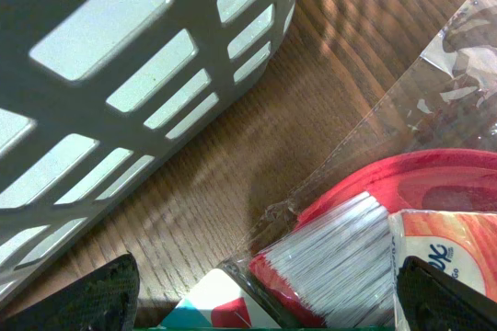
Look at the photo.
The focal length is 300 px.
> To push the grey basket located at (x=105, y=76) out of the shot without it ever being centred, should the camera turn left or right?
right
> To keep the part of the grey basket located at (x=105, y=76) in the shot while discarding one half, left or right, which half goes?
right
